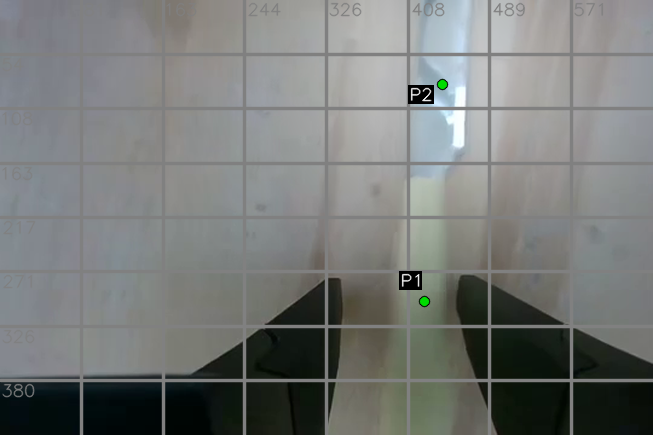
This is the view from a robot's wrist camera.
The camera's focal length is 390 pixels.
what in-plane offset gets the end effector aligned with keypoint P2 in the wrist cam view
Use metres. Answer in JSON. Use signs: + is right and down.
{"right_m": 0.012, "down_m": -0.054}
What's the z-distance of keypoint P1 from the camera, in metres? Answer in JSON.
{"estimate_m": 0.107}
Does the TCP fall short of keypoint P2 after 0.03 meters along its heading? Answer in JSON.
{"estimate": false}
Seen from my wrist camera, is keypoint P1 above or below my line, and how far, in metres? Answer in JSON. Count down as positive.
{"down_m": 0.002}
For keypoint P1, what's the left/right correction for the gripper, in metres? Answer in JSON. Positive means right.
{"right_m": 0.007}
